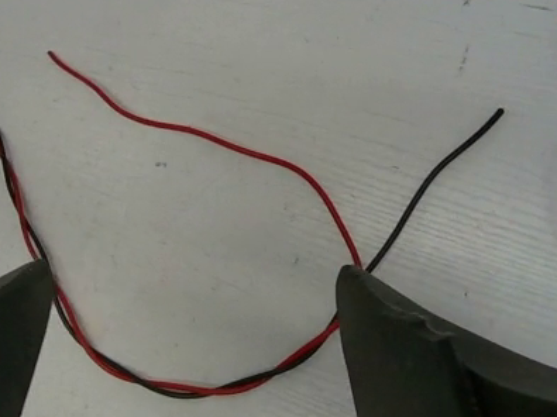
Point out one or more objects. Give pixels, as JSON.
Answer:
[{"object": "red-and-black twisted wire", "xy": [188, 389]}]

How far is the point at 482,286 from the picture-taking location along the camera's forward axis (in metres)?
0.267

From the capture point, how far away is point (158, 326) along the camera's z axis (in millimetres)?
305

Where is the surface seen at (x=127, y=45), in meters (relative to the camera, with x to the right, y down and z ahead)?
(-0.092, -0.099, 0.329)

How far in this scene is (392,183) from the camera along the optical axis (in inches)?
11.12

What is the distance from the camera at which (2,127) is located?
0.347m

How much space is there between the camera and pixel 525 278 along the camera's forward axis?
0.263m

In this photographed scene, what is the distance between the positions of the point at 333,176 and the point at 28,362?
193 mm

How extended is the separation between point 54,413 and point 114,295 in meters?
0.082

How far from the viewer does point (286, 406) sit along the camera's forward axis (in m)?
0.283

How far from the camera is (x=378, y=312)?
0.120 m

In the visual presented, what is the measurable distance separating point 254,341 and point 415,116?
5.55 inches

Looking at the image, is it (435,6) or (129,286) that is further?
(129,286)

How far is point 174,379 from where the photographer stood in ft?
0.982

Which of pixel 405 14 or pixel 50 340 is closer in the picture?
pixel 405 14

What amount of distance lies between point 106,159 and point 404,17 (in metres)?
0.184

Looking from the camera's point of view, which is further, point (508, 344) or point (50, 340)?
point (50, 340)

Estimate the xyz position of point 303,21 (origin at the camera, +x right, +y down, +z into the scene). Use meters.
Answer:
(0.013, -0.101, 0.303)
